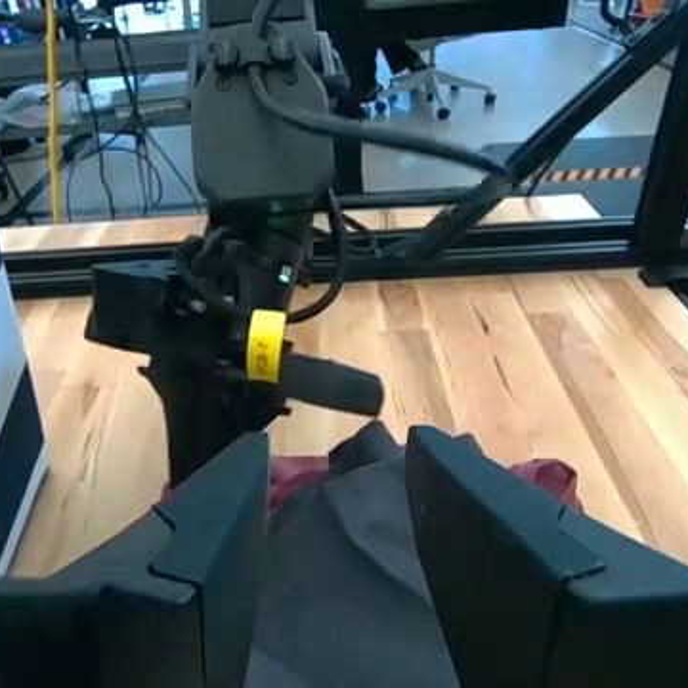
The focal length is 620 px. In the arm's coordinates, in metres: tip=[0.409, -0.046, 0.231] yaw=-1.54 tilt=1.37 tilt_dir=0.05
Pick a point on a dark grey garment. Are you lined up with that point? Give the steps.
Dark grey garment: pixel (348, 629)
Spot straight below the gripper: below the image
Error right in the image ≈ 0.003 m
Error up in the image ≈ 0.070 m
Image right, in the arm's axes = (cos(yaw), sin(yaw)) = (cos(-1.54), sin(-1.54)) = (0.031, -1.000)
Image up, in the arm's axes = (-sin(yaw), cos(yaw)) = (1.000, 0.031)
Move = error right × image right + error up × image up = 0.003 × (0.031, -1.000) + 0.070 × (1.000, 0.031) = (0.070, -0.001) m
Target = tip + move = (0.409, -0.046) + (0.070, -0.001) = (0.479, -0.047) m
Distance to move = √(0.070² + (-0.001)²) = 0.070 m
Lined up (within 0.02 m)? 0.070 ≥ 0.02, so no
